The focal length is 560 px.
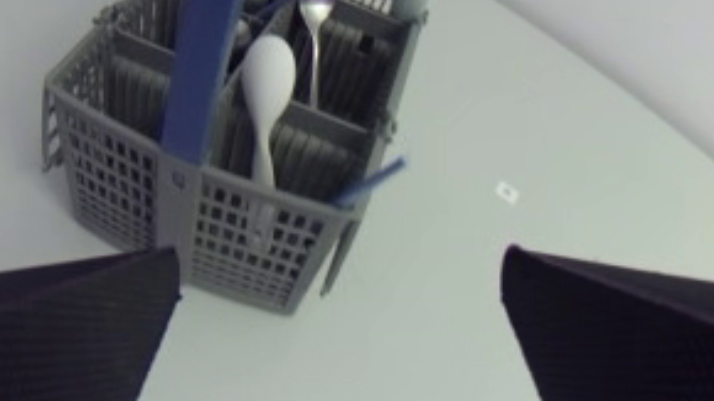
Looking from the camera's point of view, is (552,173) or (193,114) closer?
(193,114)

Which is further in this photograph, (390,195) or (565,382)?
(390,195)

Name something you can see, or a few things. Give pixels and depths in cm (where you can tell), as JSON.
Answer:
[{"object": "white spoon", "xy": [267, 99], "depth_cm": 25.3}, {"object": "basket", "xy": [227, 131]}]

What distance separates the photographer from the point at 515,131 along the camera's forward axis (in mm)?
478

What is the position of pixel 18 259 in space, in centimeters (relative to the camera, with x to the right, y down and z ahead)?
(-19.3, 4.0, 28.0)

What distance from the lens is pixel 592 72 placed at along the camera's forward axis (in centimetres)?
58.5

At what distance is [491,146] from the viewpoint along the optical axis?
45.6cm

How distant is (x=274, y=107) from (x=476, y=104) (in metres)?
0.27

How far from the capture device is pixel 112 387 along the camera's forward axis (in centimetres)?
7.8

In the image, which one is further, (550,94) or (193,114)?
(550,94)

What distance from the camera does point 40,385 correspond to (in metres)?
0.06

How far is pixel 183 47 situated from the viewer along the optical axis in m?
0.18

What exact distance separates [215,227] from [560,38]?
512 millimetres

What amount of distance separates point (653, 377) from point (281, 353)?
263 millimetres

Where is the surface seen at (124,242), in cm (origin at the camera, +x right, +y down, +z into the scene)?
(-13.2, 2.7, 30.0)

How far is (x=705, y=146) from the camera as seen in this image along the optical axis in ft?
1.91

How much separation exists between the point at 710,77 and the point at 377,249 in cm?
45.2

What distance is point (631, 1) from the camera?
1.762ft
